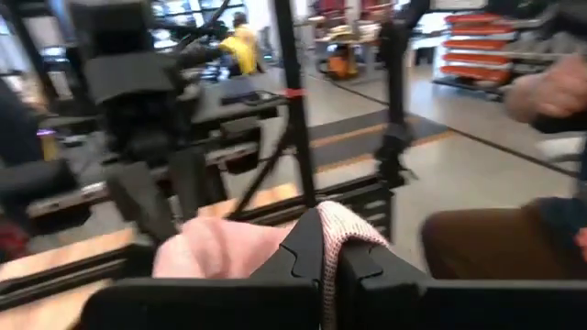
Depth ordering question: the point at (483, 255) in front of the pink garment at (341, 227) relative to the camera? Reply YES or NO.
NO
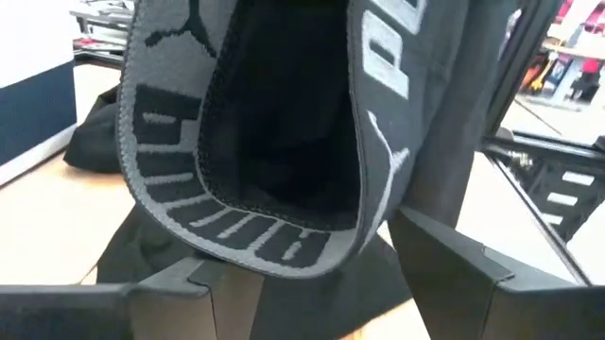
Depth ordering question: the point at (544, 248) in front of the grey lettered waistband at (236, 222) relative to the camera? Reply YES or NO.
NO
